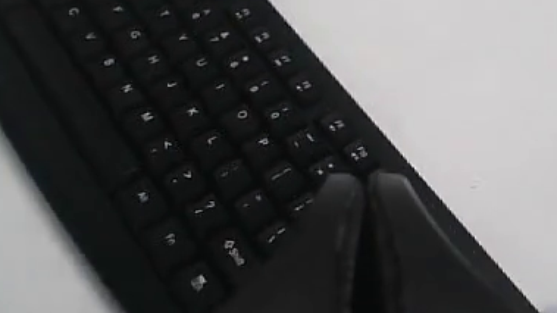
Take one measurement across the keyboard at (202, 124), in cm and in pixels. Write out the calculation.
True span: about 14.7 cm
Edges: (71, 235), (301, 41)
Apparent span = sqrt((301 - 71)^2 + (235 - 41)^2) = 301 px
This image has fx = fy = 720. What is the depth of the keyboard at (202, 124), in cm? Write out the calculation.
Depth = focal length * true span / apparent span = 720 * 14.7 / 301 = 35.2 cm
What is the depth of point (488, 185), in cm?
38.7
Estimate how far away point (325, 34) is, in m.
0.427
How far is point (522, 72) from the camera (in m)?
0.440
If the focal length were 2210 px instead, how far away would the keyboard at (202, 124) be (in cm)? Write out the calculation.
Depth = focal length * true span / apparent span = 2210 * 14.7 / 301 = 107.9 cm
